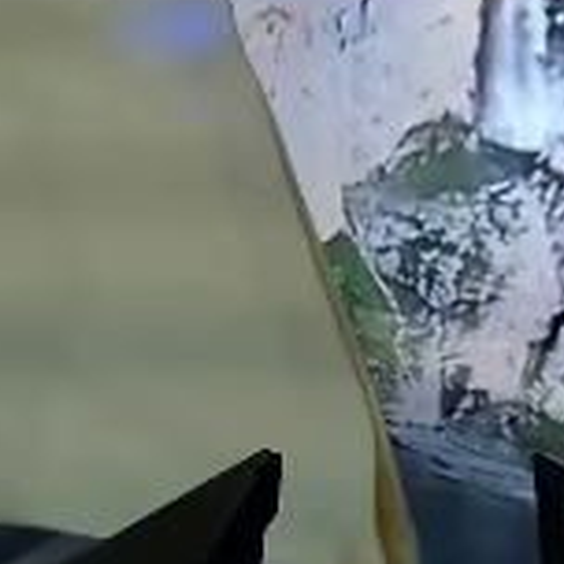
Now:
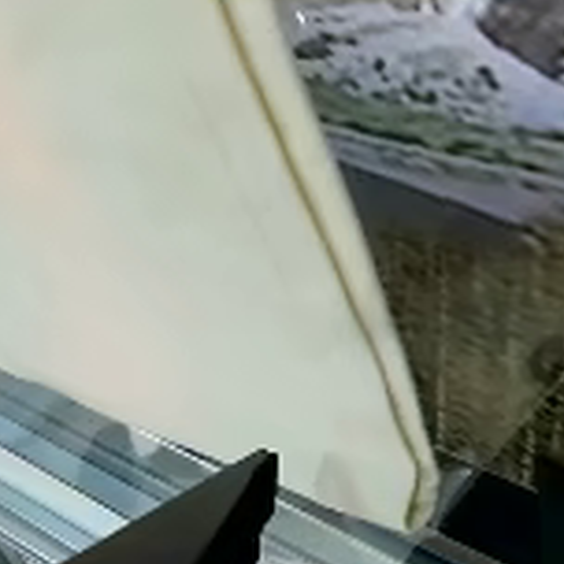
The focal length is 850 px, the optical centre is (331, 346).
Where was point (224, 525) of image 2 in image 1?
on the gripper
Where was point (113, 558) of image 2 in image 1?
on the gripper
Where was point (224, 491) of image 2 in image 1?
on the gripper
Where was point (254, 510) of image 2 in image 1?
on the gripper
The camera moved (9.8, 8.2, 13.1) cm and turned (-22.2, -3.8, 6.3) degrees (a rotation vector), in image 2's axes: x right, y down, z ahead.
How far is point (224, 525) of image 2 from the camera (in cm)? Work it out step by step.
Same point in image 1: it moves with the camera, so can't triangulate
Estimated depth ≈ 13.3 cm
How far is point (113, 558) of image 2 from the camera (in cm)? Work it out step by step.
Same point in image 1: it moves with the camera, so can't triangulate
Estimated depth ≈ 11.7 cm
